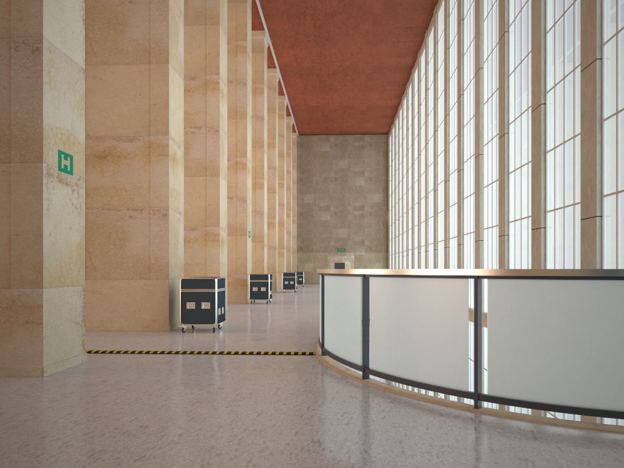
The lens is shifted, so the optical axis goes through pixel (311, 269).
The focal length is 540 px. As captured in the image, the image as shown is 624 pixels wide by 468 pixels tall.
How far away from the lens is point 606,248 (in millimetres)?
11866

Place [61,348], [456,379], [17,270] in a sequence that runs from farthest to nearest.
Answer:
[61,348] > [17,270] > [456,379]

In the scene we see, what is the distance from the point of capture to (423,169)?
37.5m

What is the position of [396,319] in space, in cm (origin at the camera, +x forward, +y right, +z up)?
(783, 123, -72)

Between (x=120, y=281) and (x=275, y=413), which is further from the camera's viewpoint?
(x=120, y=281)

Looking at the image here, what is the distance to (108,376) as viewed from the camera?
8.90 m

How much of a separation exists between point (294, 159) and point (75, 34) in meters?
52.3

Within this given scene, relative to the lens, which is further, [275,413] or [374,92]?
[374,92]

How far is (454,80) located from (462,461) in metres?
25.7

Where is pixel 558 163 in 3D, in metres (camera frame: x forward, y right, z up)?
(14.44, 6.60, 2.83)

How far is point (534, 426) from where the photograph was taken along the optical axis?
6044 millimetres

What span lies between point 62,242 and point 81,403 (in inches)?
140

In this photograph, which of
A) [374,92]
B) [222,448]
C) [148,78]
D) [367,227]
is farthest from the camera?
[367,227]

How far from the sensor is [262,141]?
35228mm

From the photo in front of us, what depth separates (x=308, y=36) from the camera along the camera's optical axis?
36099 millimetres

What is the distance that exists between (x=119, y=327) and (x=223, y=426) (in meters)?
10.5

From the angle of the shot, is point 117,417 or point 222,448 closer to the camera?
point 222,448

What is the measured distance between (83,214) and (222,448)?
6.66 m

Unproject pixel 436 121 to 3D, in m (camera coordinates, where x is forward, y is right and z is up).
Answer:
(31.80, 7.35, 8.71)

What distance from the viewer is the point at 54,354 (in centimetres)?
922

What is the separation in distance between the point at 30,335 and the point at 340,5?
2903 cm

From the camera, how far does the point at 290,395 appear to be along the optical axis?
7568mm

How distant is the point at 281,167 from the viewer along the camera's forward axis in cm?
4839
